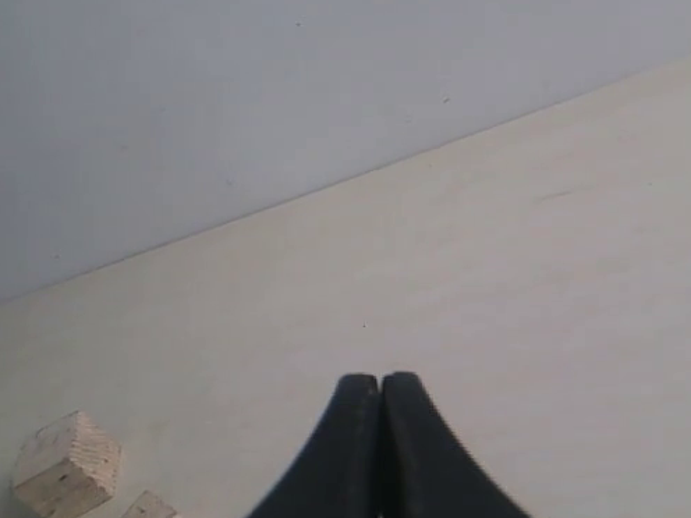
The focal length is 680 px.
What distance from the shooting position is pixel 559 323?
42.5 centimetres

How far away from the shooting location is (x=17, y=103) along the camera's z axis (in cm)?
68.9

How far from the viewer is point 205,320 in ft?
2.041

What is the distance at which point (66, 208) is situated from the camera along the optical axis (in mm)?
771

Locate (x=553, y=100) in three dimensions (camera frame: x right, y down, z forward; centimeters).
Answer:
(19.0, -14.4, 61.8)

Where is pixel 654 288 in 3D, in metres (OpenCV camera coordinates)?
(0.185, 0.018, 0.409)

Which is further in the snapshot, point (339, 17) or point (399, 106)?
point (399, 106)

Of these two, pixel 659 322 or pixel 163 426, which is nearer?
pixel 659 322

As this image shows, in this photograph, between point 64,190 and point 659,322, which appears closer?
point 659,322

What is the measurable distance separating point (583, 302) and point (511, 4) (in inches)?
10.90

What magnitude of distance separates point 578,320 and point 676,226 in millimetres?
94

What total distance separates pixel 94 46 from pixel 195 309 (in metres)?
0.259

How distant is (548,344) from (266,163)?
0.380 metres

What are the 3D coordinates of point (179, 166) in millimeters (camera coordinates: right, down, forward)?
(-172, -96, 716)

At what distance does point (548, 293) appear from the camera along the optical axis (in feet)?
1.470

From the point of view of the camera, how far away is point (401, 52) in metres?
0.604

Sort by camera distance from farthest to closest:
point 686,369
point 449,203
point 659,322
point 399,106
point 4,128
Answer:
point 4,128
point 399,106
point 449,203
point 659,322
point 686,369

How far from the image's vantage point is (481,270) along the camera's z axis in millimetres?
497

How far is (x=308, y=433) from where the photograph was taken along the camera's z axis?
45.8 centimetres

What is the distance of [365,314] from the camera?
52.2cm

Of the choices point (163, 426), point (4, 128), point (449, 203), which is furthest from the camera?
point (4, 128)

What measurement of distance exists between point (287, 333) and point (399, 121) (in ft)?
0.775

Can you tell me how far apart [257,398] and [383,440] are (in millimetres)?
423
